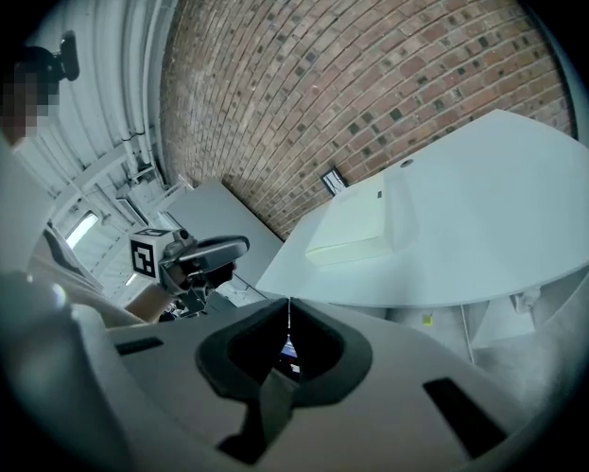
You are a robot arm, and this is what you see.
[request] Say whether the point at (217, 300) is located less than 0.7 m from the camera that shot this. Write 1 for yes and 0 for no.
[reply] 0
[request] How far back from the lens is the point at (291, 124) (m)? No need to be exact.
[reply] About 0.61 m from the camera.
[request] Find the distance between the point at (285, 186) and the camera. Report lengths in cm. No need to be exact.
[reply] Its depth is about 93 cm.
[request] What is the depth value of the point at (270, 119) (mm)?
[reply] Its depth is about 627 mm.
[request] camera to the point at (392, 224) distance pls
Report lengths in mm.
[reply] 320 mm.
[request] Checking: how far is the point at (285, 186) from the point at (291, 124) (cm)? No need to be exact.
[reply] I'd say 40 cm.
